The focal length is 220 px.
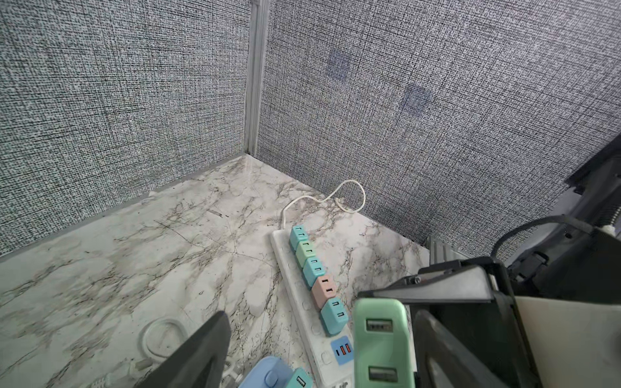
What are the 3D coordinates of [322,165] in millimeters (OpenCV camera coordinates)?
(18, -104, 756)

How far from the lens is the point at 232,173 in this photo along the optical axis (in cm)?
66.7

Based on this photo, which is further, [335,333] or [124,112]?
[124,112]

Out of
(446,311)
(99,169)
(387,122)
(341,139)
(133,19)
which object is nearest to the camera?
(446,311)

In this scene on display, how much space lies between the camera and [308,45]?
2.042 feet

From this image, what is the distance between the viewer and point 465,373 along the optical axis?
62 millimetres

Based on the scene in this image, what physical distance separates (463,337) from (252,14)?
2.641ft

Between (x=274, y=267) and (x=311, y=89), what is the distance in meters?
0.501

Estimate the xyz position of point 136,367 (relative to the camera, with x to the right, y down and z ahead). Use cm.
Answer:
(-24.3, 21.2, 28.9)

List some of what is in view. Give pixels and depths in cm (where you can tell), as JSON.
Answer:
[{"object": "teal plug", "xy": [299, 377]}, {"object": "long white power strip", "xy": [301, 304], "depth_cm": 38.8}]

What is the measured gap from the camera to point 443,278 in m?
0.133

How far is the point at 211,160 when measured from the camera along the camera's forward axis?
68.6cm

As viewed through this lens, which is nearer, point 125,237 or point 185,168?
point 125,237

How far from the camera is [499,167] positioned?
1.836 feet

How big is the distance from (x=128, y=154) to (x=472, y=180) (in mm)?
856

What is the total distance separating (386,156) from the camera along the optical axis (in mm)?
659

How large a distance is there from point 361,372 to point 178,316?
0.358m

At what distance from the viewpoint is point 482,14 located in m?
0.463
